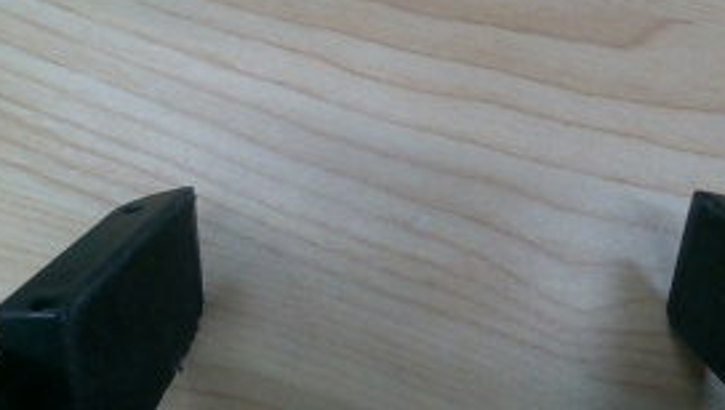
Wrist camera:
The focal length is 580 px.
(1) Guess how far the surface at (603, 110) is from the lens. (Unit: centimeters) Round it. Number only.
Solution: 12
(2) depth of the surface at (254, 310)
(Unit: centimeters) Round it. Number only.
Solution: 10
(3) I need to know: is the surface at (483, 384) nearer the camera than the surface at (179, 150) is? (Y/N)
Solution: Y.
